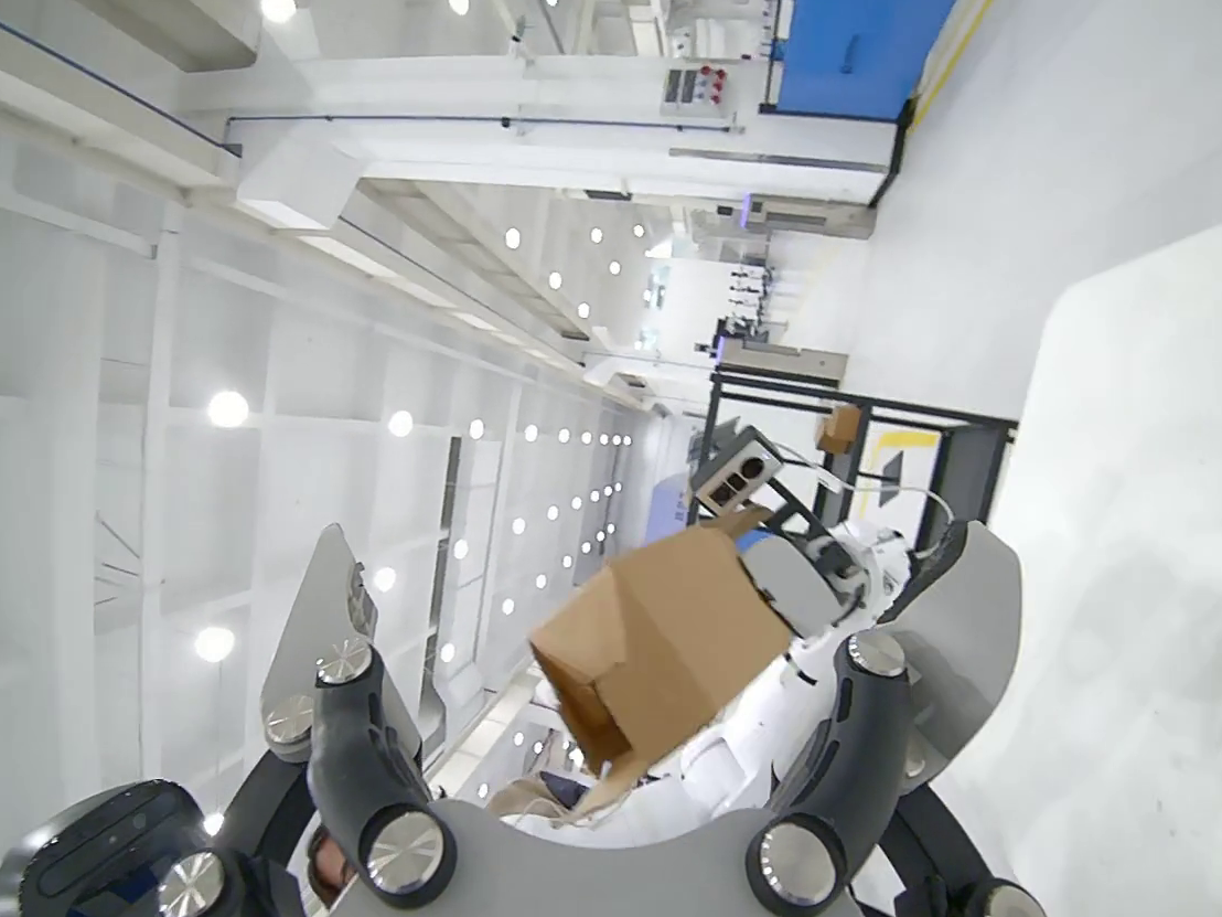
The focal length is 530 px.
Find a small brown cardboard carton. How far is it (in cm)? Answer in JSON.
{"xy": [664, 635], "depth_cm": 26.0}
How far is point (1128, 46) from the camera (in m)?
1.419
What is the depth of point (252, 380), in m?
3.316
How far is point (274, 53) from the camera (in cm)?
278.4
